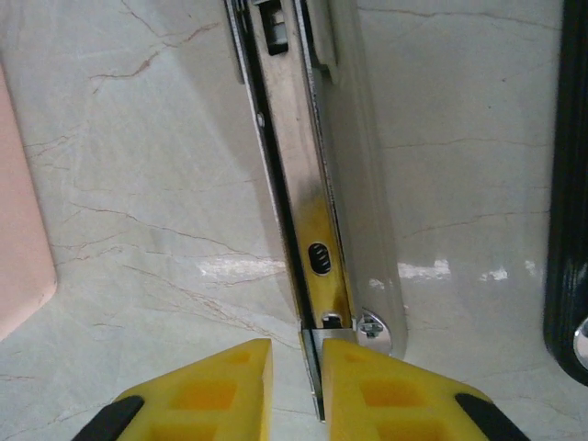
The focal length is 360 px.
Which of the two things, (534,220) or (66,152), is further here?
(66,152)

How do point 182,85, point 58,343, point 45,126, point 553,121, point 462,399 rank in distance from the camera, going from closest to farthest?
point 462,399, point 553,121, point 182,85, point 45,126, point 58,343

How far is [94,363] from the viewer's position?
0.591 ft

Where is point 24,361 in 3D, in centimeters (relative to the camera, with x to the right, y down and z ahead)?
(-14.6, 7.7, 19.7)

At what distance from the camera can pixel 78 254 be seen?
0.16 meters

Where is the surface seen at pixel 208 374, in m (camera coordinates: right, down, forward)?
(-0.016, 0.030, 0.071)

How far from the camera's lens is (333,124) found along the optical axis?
108mm

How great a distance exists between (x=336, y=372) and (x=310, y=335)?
29 mm

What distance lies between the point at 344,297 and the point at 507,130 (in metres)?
0.06

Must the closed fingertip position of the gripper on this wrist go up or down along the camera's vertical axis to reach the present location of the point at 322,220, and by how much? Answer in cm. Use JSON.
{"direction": "up", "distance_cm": 3.5}

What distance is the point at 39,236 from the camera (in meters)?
0.15

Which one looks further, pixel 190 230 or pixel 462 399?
pixel 190 230

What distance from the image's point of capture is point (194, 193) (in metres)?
0.13

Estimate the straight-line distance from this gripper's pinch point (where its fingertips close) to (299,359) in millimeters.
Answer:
54

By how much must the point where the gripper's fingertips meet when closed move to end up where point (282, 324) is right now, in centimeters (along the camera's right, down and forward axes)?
(-0.4, 0.5, 4.7)

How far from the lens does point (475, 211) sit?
106mm

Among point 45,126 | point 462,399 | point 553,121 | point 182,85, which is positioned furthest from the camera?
point 45,126

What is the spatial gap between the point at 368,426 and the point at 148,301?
0.12m

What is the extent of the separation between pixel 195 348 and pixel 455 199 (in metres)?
0.12

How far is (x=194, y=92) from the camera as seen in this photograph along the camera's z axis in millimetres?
116

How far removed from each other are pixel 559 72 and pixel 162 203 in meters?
0.13

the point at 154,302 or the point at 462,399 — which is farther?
the point at 154,302

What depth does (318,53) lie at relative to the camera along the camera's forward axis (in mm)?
79

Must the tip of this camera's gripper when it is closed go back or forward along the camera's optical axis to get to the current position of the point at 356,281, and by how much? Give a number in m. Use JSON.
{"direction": "forward", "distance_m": 0.029}

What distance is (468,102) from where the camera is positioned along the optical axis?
9.6 centimetres

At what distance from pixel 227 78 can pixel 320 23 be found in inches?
1.66

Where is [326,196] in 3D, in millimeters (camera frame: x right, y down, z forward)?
(9, -6, 86)
